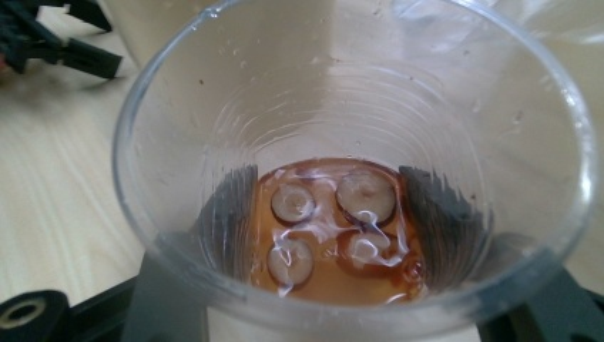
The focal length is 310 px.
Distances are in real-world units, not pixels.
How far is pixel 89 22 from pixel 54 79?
6.8 cm

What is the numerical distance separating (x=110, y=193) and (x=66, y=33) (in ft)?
0.714

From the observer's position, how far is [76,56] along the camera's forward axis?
24.5 centimetres

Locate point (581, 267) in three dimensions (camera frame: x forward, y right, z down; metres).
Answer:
(0.153, 0.139, 0.048)

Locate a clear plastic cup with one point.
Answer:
(353, 185)

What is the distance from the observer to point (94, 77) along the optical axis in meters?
0.293

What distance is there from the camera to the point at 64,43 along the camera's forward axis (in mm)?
244

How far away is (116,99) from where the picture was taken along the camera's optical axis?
27.2cm

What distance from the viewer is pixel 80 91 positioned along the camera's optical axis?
0.282 m

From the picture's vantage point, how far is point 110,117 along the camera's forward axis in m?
0.259

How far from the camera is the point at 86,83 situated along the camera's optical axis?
0.947ft

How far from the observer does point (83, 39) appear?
316 mm

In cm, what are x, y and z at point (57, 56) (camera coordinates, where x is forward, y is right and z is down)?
(24.0, -19.0, -8.9)
